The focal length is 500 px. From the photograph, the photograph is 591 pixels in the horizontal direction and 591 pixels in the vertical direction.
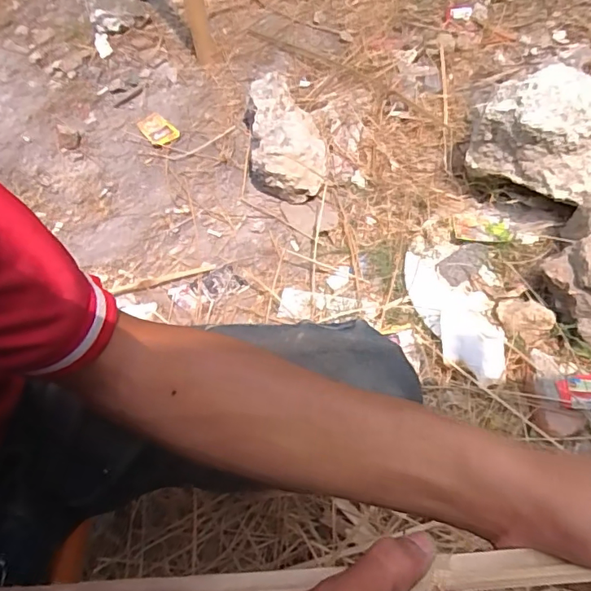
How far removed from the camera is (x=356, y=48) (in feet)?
4.102

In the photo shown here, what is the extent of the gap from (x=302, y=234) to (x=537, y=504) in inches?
33.55

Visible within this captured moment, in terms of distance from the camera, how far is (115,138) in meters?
1.156

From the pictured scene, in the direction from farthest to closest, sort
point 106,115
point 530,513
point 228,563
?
point 106,115 > point 228,563 > point 530,513

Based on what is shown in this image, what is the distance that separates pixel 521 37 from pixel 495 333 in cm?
86.8

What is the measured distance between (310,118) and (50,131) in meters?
0.613

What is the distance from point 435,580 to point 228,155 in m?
1.028

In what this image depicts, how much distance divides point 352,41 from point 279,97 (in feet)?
1.138

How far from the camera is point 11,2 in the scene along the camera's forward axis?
1316mm

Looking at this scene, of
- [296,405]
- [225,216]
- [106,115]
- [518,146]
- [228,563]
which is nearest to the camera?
[296,405]

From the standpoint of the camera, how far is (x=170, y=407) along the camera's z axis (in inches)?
12.57

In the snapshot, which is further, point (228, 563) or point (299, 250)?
point (299, 250)

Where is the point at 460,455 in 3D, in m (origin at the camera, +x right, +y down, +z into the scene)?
(0.080, 0.078, 0.242)

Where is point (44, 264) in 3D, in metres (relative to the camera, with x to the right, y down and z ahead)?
(-0.148, -0.018, 0.293)

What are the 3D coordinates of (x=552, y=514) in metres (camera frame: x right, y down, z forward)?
(0.110, 0.094, 0.214)

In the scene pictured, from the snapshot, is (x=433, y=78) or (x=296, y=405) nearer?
(x=296, y=405)

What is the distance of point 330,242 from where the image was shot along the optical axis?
1025 mm

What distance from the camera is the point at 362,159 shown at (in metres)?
1.123

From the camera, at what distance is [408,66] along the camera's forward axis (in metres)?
1.234

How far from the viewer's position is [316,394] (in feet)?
0.957

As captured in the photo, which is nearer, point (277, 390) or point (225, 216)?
point (277, 390)

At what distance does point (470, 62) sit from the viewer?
1211mm

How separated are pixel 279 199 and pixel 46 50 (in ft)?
2.442
